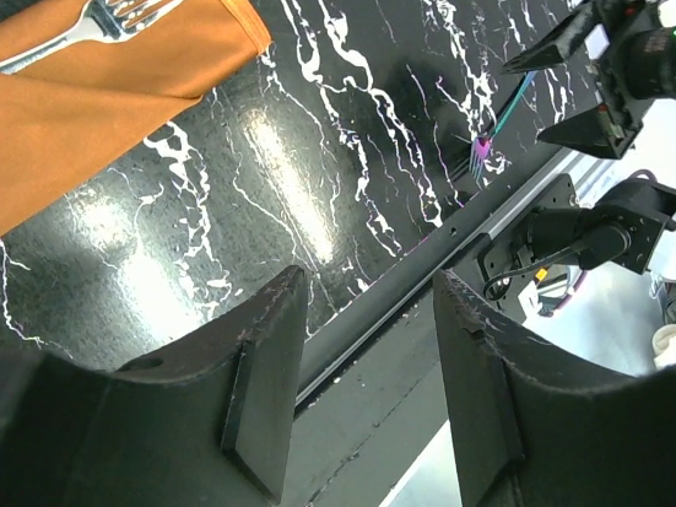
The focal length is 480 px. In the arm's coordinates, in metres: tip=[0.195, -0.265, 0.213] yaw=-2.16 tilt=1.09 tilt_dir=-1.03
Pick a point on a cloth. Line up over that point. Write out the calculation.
Cloth: at (71, 113)
Where the gripper would land: (173, 261)
Error right in the image ≈ -0.064 m
Error up in the image ≈ 0.079 m
Image right, in the arm's axes = (cos(yaw), sin(yaw)) = (cos(-2.16), sin(-2.16)) = (-0.556, -0.831)
Image up, in the arm's axes = (-sin(yaw), cos(yaw)) = (0.831, -0.556)
Move = error right × image right + error up × image up = -0.064 × (-0.556, -0.831) + 0.079 × (0.831, -0.556) = (0.101, 0.009) m
Target = tip + move = (0.195, -0.265) + (0.101, 0.009) = (0.296, -0.256) m
Length of the move = √(0.101² + 0.009²) = 0.101 m
Already lined up (within 0.02 m)? 0.101 ≥ 0.02, so no
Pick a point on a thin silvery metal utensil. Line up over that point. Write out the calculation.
Thin silvery metal utensil: at (123, 10)
Where the gripper would land: (173, 261)
Error right in the image ≈ -0.041 m
Error up in the image ≈ 0.147 m
Image right, in the arm's axes = (cos(yaw), sin(yaw)) = (cos(-2.16), sin(-2.16)) = (-0.556, -0.831)
Image up, in the arm's axes = (-sin(yaw), cos(yaw)) = (0.831, -0.556)
Move = error right × image right + error up × image up = -0.041 × (-0.556, -0.831) + 0.147 × (0.831, -0.556) = (0.145, -0.048) m
Target = tip + move = (0.195, -0.265) + (0.145, -0.048) = (0.340, -0.313) m
Length of the move = √(0.145² + (-0.048)²) = 0.153 m
Already lined up (within 0.02 m)? 0.153 ≥ 0.02, so no
